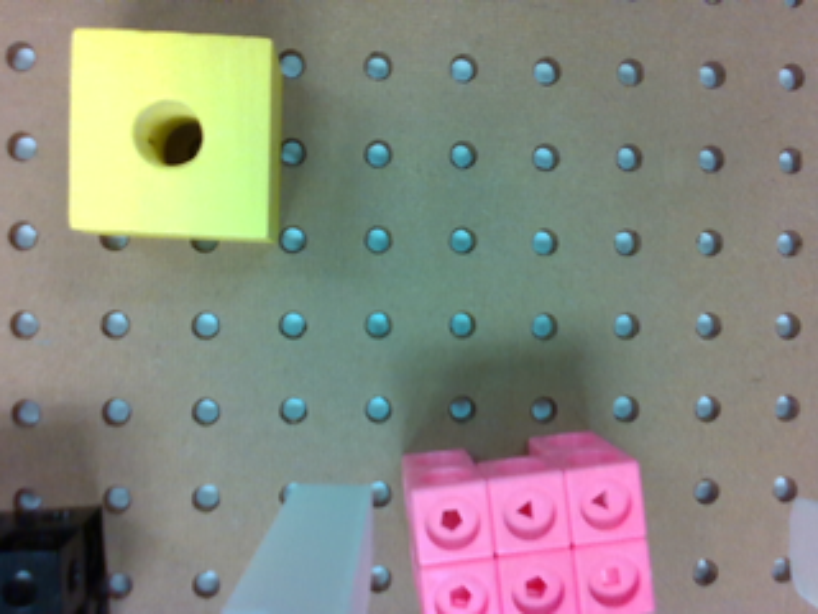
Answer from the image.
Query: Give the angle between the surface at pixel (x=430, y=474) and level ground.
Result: Approximately 89 degrees
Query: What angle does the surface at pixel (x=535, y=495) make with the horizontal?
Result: Approximately 11 degrees
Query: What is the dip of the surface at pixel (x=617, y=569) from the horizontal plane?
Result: Approximately 7 degrees
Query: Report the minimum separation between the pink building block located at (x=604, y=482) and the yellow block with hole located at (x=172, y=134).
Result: Approximately 9.4 cm
